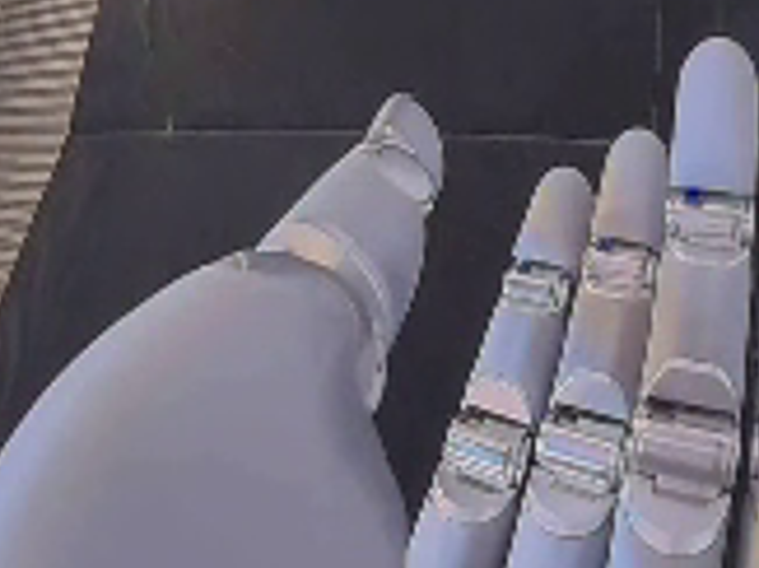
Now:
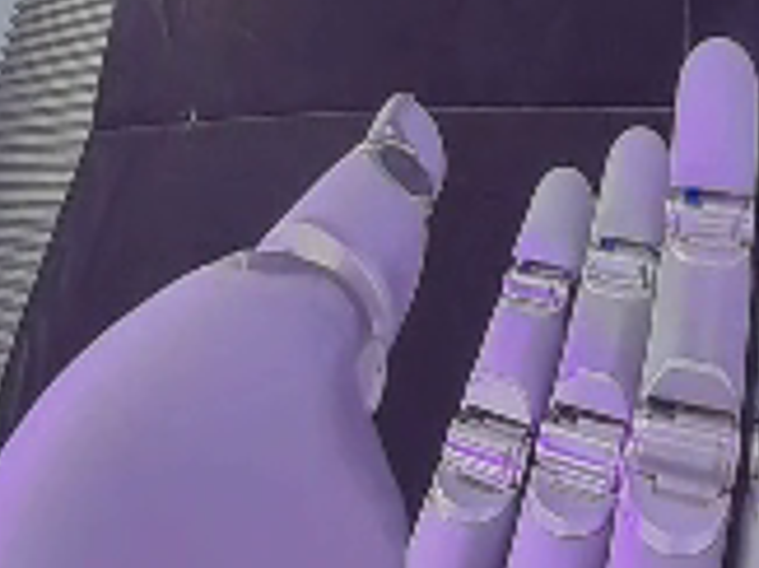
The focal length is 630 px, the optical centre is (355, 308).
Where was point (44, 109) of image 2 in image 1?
[23, 108]
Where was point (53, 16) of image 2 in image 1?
[35, 15]
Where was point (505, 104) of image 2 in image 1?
[478, 131]
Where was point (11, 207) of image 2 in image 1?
out of view
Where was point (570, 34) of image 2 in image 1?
[544, 64]
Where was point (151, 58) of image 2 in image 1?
[132, 64]
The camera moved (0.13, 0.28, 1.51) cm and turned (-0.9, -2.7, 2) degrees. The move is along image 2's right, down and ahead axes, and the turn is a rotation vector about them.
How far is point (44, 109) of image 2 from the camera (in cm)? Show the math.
Same point in image 1: (23, 108)
Lens distortion: too large to triangulate
Depth ≈ 122.1 cm
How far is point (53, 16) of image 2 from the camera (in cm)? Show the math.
Same point in image 1: (35, 15)
Lens distortion: too large to triangulate
Depth ≈ 127.6 cm
